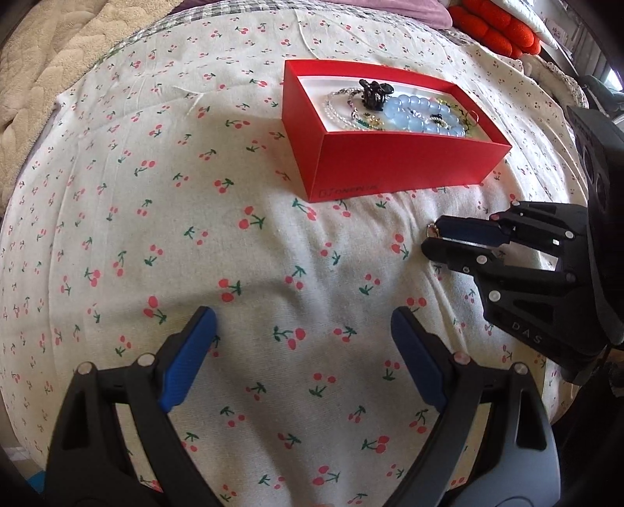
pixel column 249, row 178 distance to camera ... 14 centimeters
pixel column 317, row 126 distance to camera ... 10 centimeters
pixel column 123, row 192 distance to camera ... 14 centimeters
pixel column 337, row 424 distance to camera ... 10 centimeters
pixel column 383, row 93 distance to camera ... 14 centimeters
